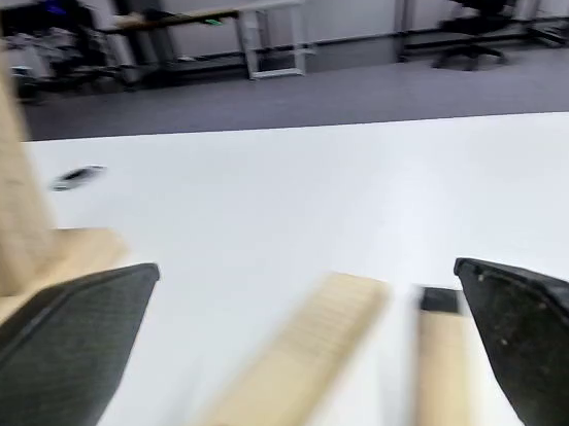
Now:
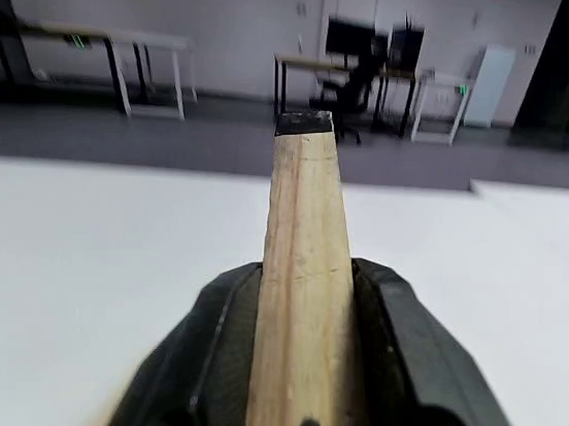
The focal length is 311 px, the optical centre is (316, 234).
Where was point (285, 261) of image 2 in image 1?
moved
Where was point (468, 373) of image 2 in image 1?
on the gripper
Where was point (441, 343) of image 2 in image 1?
on the gripper
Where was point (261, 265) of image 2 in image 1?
on the gripper
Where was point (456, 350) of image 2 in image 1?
on the gripper
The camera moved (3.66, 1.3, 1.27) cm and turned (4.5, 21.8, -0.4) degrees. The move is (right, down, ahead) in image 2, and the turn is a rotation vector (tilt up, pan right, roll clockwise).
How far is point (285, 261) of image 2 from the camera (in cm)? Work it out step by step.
Match in image 1: it moved, so can't triangulate
Estimated depth ≈ 9.0 cm
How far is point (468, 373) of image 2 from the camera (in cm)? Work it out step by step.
Match in image 1: it moves with the camera, so can't triangulate
Estimated depth ≈ 5.7 cm
